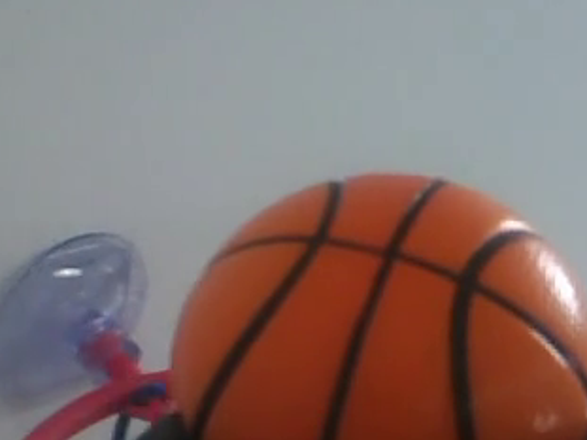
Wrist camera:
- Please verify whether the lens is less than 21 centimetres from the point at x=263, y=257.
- Yes.
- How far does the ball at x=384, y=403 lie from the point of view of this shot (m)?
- 0.100 metres.
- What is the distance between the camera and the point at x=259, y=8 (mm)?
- 210 millimetres.
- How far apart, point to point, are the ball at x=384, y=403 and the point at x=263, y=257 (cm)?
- 2.4 centimetres.
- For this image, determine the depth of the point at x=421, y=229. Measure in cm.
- 11.0 centimetres.
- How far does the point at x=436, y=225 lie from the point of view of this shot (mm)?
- 110 millimetres.
